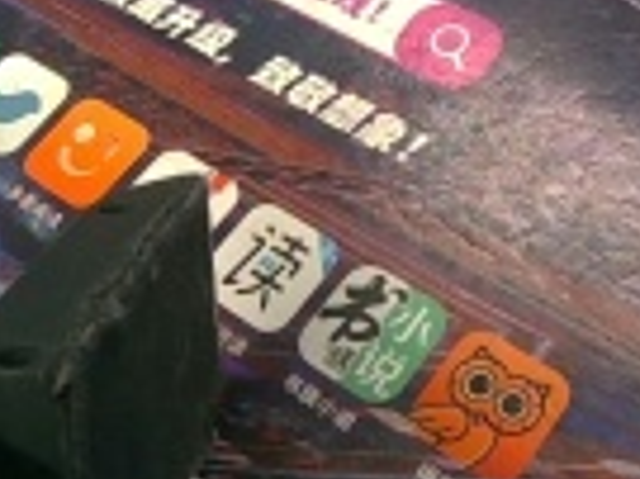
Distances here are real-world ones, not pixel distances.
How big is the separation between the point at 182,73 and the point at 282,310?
35mm

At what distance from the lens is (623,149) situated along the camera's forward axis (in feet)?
0.34

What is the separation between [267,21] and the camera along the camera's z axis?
125mm

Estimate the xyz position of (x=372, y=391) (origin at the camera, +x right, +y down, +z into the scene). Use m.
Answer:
(0.005, 0.015, 0.100)

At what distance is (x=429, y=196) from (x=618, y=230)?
0.066 ft

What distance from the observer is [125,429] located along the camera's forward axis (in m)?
0.07

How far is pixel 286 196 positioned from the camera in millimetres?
113

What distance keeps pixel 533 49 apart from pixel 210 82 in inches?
1.49

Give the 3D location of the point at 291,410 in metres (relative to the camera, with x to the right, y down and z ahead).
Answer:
(-0.002, 0.016, 0.101)

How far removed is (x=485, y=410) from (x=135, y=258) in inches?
1.45

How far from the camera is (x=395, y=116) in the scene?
114 millimetres

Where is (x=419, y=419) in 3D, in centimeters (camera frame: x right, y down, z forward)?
(1.0, 1.7, 9.7)

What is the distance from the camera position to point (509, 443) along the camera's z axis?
3.71 inches

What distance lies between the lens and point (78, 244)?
84 mm

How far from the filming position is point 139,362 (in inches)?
3.03

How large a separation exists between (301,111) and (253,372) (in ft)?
0.10

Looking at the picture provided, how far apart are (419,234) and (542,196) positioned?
0.01 metres

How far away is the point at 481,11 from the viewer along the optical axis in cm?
11.8
